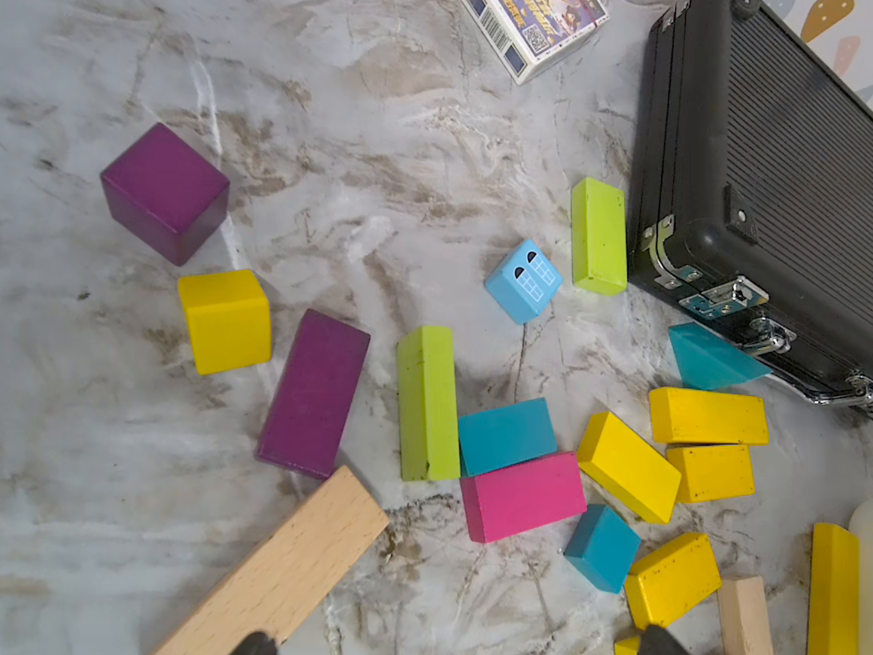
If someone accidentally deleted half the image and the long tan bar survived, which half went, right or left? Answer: right
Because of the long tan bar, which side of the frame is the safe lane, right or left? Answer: right
